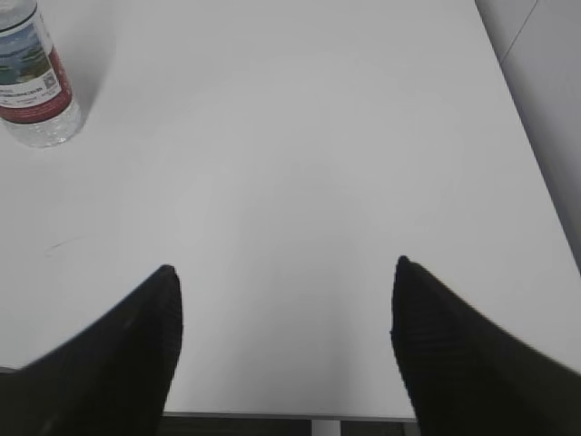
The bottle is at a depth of 38 cm.
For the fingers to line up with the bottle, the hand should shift 20 cm left.
